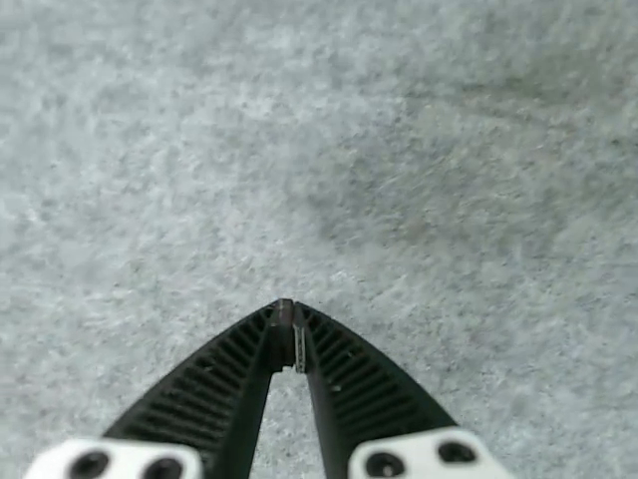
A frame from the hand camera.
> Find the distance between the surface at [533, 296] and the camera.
I'd estimate 14.3 centimetres.
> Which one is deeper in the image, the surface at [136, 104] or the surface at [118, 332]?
I'd go with the surface at [118, 332].
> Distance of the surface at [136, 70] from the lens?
Its depth is about 12.4 centimetres.
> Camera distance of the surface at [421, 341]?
The surface at [421, 341] sits about 15.1 centimetres away.
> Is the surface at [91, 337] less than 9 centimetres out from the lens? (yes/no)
No.
